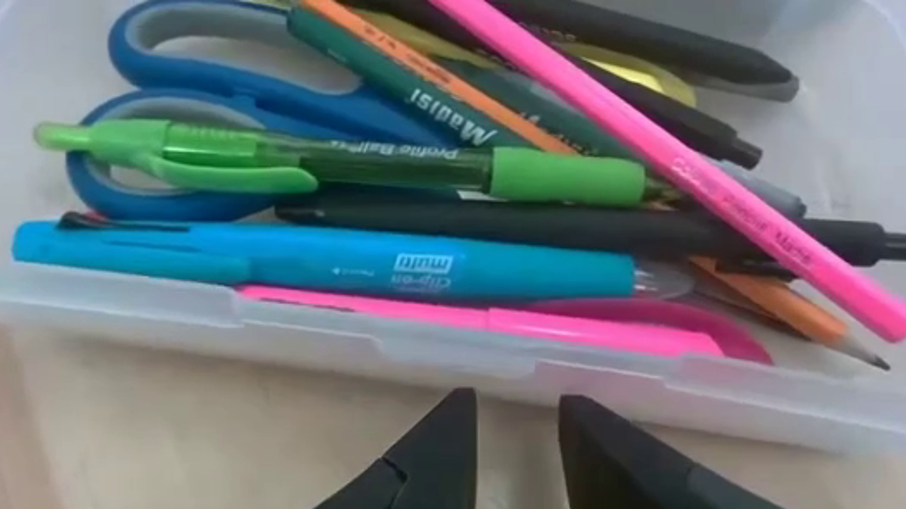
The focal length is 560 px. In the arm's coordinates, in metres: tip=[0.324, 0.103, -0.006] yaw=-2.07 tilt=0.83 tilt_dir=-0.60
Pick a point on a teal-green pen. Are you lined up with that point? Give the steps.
Teal-green pen: at (202, 157)
Where the gripper would land, going straight down: (503, 438)
Gap right in the picture ≈ -0.071 m
Gap up in the picture ≈ 0.055 m
Picture right, in the arm's axes = (cos(yaw), sin(yaw)) = (cos(-2.07), sin(-2.07)) = (-0.479, -0.878)
Picture up, in the arm's axes = (-sin(yaw), cos(yaw)) = (0.878, -0.479)
Move = gap right * picture right + gap up * picture up = -0.071 * (-0.479, -0.878) + 0.055 * (0.878, -0.479) = (0.082, 0.036) m
Target = tip + move = (0.324, 0.103) + (0.082, 0.036) = (0.406, 0.139) m
Distance to move = sqrt(0.082^2 + 0.036^2) = 0.090 m
Lined up (within 0.02 m)? 0.090 >= 0.02, so no
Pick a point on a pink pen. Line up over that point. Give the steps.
Pink pen: at (889, 318)
Where the gripper would land, going straight down: (503, 438)
Gap right in the picture ≈ 0.084 m
Gap up in the picture ≈ 0.023 m
Picture right, in the arm's axes = (cos(yaw), sin(yaw)) = (cos(-2.07), sin(-2.07)) = (-0.479, -0.878)
Picture up, in the arm's axes = (-sin(yaw), cos(yaw)) = (0.878, -0.479)
Move = gap right * picture right + gap up * picture up = 0.084 * (-0.479, -0.878) + 0.023 * (0.878, -0.479) = (-0.020, -0.085) m
Target = tip + move = (0.324, 0.103) + (-0.020, -0.085) = (0.304, 0.018) m
Distance to move = sqrt((-0.020)^2 + (-0.085)^2) = 0.087 m
Lined up to begin with (within 0.02 m)? 0.087 >= 0.02, so no
